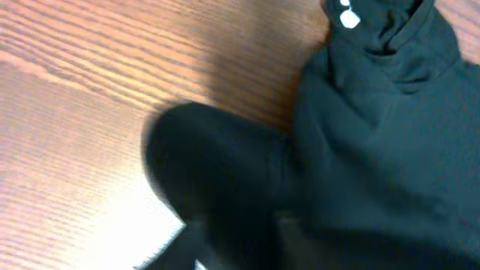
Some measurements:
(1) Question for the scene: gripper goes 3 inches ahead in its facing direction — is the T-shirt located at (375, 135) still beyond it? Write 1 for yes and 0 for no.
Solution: 1
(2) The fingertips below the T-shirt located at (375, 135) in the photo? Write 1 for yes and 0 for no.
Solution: 1
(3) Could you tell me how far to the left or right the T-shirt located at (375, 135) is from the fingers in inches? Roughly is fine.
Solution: 5 inches right
